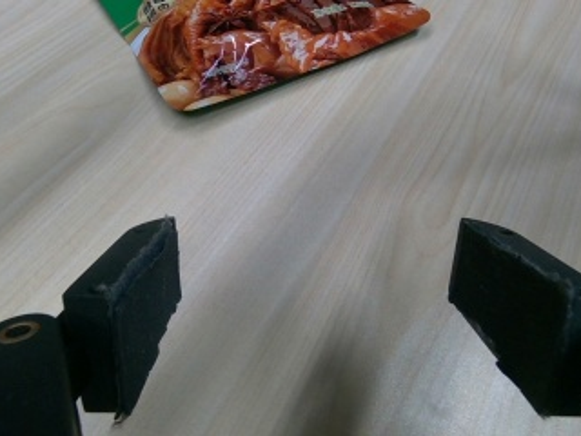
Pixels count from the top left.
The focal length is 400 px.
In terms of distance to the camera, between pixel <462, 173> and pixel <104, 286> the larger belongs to pixel <462, 173>.
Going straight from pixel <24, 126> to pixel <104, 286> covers 16.8cm.
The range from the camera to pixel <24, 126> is 18.9cm.
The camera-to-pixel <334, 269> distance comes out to 15.2cm.
